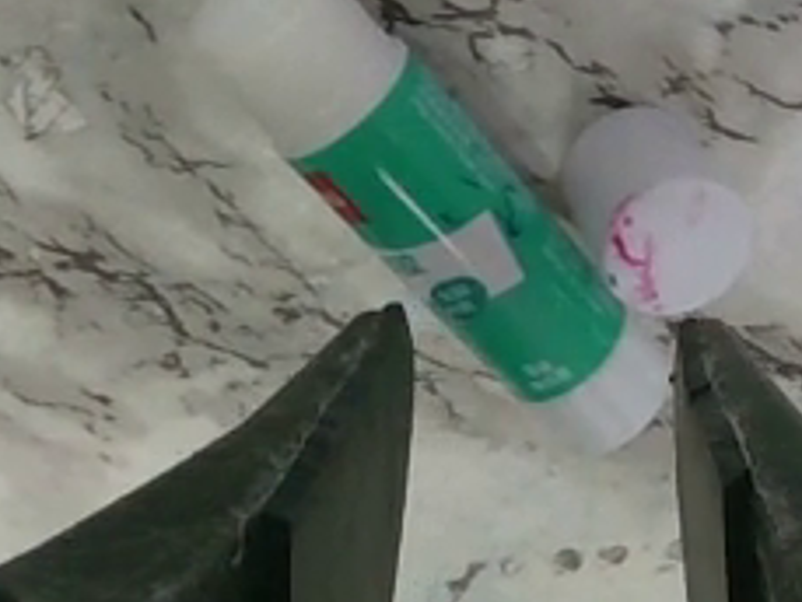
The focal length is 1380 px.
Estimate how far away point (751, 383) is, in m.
0.121
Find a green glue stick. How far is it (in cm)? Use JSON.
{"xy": [330, 85], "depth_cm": 15.4}
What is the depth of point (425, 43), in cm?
17.2
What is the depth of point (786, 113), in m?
0.189
